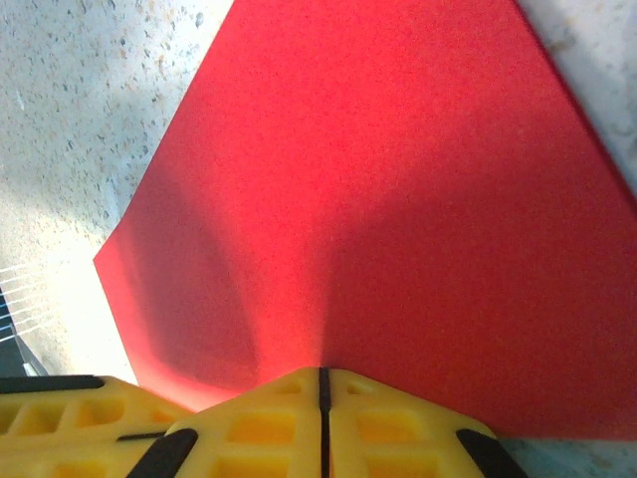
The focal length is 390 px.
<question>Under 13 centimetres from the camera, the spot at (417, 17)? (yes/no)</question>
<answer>Yes.</answer>
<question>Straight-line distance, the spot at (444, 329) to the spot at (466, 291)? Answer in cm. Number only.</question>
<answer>0.9</answer>
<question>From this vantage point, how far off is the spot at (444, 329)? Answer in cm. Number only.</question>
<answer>6.6</answer>
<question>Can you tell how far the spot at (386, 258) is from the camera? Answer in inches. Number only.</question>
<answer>2.8</answer>
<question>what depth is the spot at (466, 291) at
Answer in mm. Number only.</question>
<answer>62</answer>
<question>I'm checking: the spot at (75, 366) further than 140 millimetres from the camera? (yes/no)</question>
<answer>Yes.</answer>
